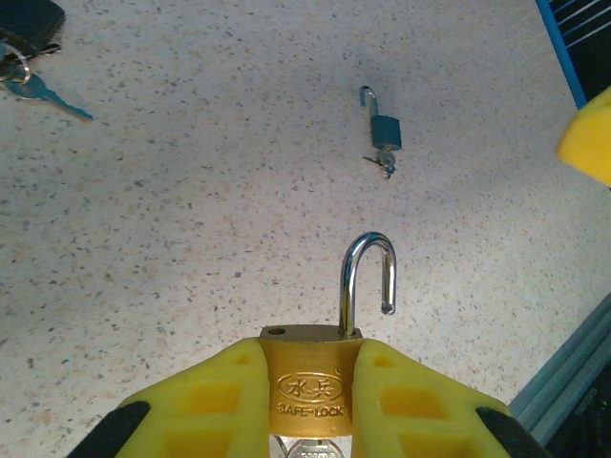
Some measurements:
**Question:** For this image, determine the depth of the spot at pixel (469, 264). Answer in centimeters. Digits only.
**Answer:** 32.5

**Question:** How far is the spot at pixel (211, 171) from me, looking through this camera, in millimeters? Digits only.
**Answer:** 224

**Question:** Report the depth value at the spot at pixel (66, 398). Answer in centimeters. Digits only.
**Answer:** 16.7

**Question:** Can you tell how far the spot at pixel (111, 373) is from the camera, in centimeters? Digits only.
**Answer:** 17.7

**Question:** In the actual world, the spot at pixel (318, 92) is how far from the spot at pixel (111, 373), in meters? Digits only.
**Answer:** 0.225

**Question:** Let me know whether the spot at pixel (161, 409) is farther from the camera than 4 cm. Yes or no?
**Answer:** yes

